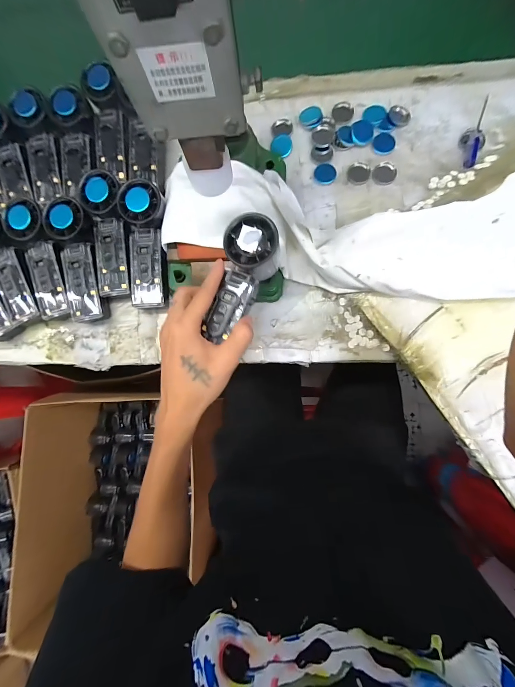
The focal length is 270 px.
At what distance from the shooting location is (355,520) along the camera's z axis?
41.3 cm

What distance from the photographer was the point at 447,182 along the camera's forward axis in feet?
1.18

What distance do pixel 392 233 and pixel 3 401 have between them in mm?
1239

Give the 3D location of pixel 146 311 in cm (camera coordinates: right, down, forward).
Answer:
(-15.9, -4.6, 38.5)

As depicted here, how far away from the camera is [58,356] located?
392 mm

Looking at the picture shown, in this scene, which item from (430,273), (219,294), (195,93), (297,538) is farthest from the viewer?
(297,538)

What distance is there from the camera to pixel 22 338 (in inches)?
15.65

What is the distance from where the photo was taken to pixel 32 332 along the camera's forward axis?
400 mm

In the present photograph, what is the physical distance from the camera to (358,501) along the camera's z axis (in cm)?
42.1

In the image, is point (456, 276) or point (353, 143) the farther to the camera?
point (353, 143)

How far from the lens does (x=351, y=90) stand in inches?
16.03

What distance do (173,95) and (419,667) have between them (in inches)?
17.14

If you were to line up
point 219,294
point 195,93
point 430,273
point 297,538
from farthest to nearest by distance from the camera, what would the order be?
point 297,538 > point 430,273 > point 219,294 > point 195,93

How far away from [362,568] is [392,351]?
312 mm

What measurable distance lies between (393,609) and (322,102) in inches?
27.96

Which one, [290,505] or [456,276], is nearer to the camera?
[456,276]

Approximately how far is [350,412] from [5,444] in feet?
4.57

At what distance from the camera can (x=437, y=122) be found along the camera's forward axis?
380mm

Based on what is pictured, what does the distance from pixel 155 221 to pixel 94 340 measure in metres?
0.19

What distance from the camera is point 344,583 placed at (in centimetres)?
38.0

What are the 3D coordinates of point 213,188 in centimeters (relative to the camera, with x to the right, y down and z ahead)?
(-4.5, -15.6, 27.2)

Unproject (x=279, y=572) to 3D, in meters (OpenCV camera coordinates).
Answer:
(0.032, 0.331, 0.390)

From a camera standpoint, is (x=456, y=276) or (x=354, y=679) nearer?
(x=354, y=679)
